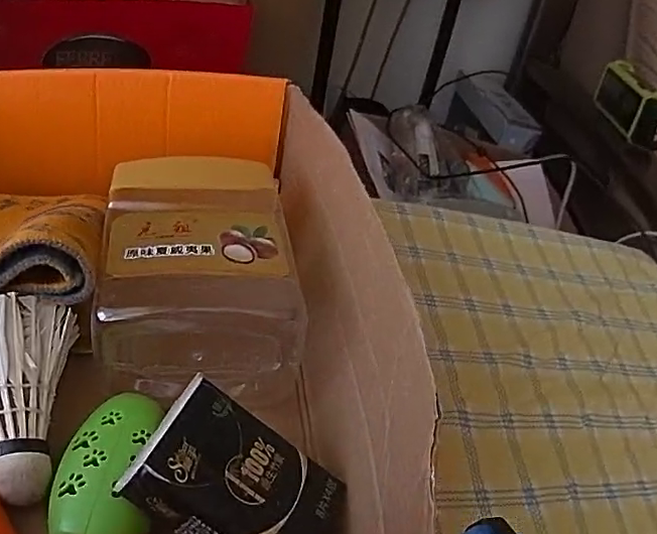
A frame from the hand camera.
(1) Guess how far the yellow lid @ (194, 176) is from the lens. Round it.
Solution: Maybe 0.31 m.
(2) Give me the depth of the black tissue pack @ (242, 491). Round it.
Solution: Roughly 0.21 m.
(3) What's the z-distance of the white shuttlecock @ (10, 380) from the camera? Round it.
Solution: Its depth is about 0.22 m.
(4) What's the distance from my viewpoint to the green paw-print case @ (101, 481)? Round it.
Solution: I'd estimate 0.21 m.
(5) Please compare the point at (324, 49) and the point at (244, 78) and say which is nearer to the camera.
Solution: The point at (244, 78), I think.
